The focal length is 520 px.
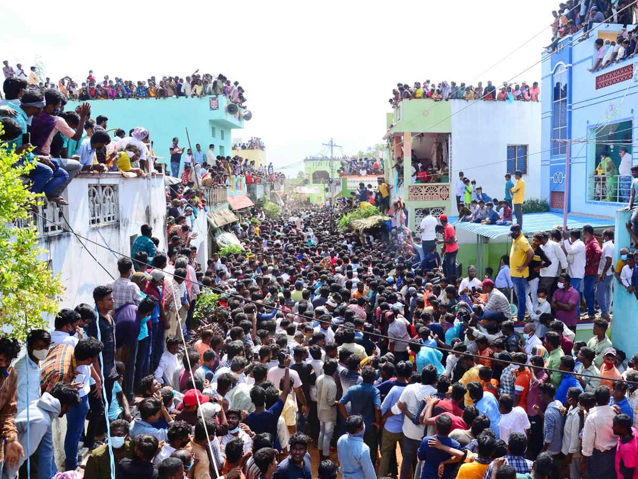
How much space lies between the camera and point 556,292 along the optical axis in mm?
9000

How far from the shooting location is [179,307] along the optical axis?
8.09 meters

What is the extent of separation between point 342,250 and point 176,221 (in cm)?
464

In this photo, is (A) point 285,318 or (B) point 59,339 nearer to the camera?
(B) point 59,339

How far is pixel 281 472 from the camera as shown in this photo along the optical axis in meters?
4.59

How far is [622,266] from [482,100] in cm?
1421

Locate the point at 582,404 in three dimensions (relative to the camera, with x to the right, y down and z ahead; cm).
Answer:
(286, 178, 562)

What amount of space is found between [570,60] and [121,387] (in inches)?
656

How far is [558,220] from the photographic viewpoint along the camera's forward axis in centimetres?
1590

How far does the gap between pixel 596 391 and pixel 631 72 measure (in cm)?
1180

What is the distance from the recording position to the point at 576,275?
962 centimetres

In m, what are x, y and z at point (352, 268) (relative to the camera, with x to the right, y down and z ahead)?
(0.80, 0.69, 12.32)

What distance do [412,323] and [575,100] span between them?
11.4m

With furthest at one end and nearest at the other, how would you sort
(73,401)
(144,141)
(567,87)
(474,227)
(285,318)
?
(567,87) → (474,227) → (144,141) → (285,318) → (73,401)

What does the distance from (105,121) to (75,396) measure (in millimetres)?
7200

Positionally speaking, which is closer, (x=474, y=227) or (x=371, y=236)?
(x=474, y=227)

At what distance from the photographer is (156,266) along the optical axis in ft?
23.6

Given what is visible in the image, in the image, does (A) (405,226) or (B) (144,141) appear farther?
(A) (405,226)

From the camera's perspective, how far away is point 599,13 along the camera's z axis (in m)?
15.6

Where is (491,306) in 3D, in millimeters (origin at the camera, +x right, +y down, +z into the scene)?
(2903, 1132, 8734)

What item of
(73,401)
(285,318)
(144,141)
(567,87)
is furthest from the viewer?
(567,87)

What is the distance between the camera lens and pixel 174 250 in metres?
10.3

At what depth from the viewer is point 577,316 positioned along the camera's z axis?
10047 mm
